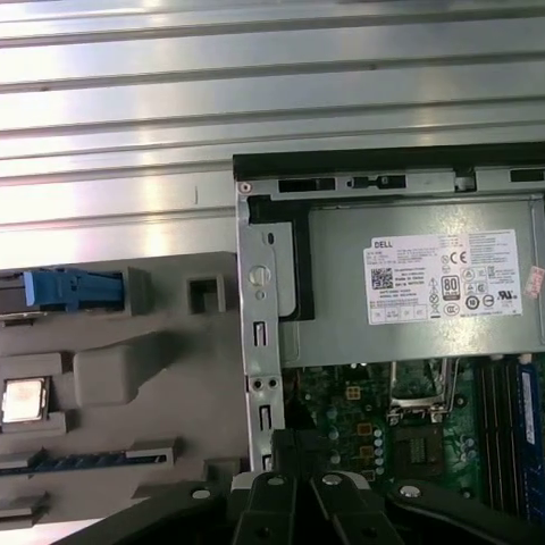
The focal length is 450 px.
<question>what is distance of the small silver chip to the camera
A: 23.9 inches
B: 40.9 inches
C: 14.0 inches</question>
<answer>C</answer>
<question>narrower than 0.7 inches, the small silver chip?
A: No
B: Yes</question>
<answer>A</answer>
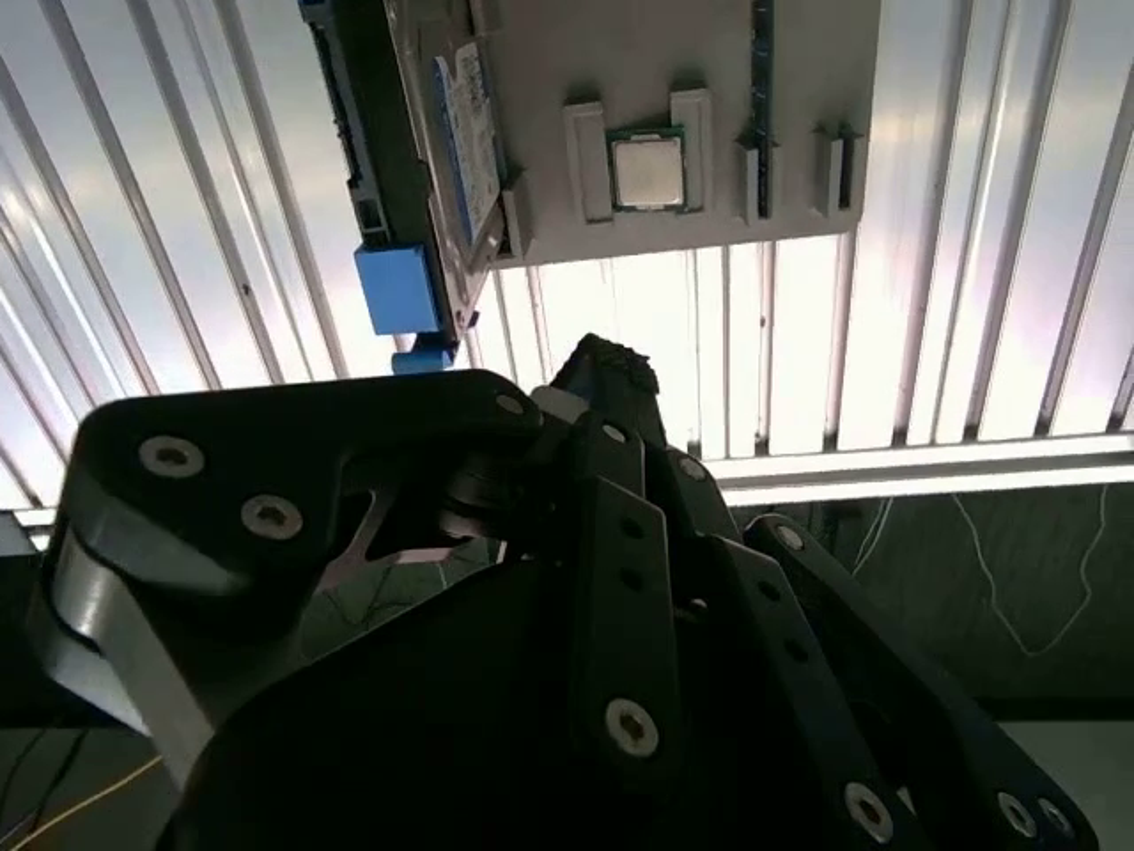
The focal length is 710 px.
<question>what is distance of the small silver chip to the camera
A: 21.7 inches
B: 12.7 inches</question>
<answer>B</answer>
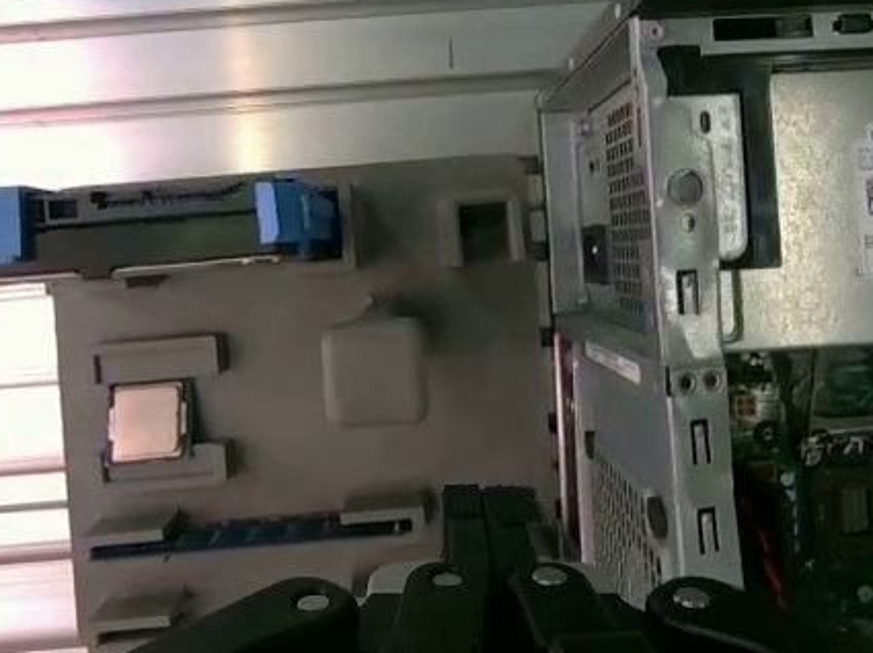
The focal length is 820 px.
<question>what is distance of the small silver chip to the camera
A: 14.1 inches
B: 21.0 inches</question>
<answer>A</answer>
